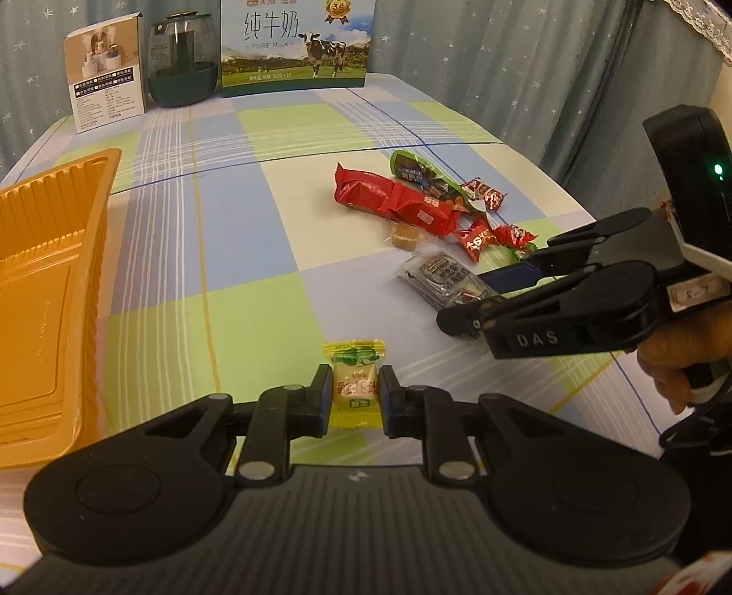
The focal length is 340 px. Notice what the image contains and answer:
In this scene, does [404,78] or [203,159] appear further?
[404,78]

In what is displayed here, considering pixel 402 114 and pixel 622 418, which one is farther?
pixel 402 114

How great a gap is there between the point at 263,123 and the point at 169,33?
0.805 ft

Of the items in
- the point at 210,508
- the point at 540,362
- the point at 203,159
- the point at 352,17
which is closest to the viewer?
the point at 210,508

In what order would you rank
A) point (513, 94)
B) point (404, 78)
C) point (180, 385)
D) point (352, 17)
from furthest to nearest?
point (513, 94) > point (404, 78) > point (352, 17) > point (180, 385)

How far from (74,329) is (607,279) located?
0.810 feet

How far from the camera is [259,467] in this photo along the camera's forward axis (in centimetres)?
6.1

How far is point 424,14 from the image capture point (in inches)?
26.01

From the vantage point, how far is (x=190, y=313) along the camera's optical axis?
212mm

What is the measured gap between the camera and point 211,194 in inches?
11.81

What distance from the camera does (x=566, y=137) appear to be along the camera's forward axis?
111.2cm

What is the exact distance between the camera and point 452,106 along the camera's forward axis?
95.9 cm

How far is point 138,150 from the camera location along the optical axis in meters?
0.349

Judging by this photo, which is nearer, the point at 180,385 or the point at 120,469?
the point at 120,469

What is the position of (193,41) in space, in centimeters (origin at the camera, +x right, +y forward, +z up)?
(-26.3, 39.2, 39.6)

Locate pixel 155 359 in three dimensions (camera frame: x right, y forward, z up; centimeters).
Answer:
(-12.7, 18.5, -4.4)

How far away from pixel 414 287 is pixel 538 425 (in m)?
0.177

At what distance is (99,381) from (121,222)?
0.165 m

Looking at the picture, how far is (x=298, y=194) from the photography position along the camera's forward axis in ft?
1.029

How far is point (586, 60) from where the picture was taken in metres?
0.860

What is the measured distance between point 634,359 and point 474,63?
102.8 cm

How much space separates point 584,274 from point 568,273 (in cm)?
6.1

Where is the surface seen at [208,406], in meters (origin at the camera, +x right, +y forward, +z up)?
(-0.043, 0.087, -0.033)
